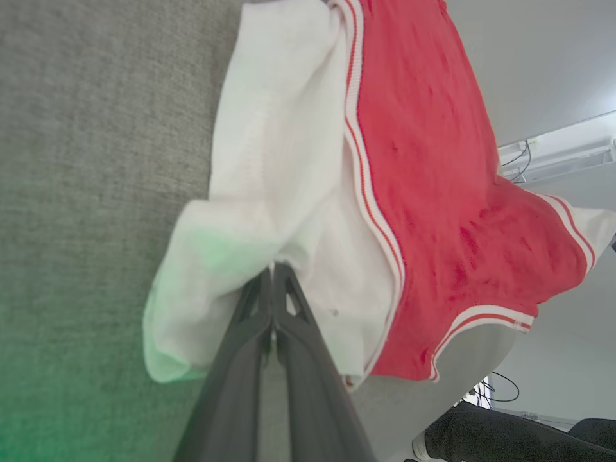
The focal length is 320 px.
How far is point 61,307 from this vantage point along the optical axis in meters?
0.063

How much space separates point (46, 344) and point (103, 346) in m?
0.012

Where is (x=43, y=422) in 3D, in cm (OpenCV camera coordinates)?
(-5.6, 4.1, 6.1)

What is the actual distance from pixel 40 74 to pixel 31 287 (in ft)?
0.150

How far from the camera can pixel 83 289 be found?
6.6cm

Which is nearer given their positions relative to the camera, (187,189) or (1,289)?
(1,289)

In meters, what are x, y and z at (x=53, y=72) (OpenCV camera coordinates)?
(-0.056, -0.035, 0.062)

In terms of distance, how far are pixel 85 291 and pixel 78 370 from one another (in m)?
0.018

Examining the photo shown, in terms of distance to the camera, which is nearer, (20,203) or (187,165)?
(20,203)

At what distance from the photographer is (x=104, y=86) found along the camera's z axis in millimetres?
70

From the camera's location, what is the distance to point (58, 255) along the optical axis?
0.062 meters

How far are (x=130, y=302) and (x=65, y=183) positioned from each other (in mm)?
32

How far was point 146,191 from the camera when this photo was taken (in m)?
0.077

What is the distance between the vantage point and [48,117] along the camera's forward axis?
6.1 centimetres

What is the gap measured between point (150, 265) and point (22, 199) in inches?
1.22

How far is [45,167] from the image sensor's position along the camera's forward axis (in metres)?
0.061

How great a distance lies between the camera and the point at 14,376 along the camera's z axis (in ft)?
0.187

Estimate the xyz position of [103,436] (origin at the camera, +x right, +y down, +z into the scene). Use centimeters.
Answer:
(-4.8, 4.9, 7.0)

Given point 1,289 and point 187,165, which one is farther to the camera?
point 187,165

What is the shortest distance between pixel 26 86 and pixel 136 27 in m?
0.033

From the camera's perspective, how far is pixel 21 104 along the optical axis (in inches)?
2.28
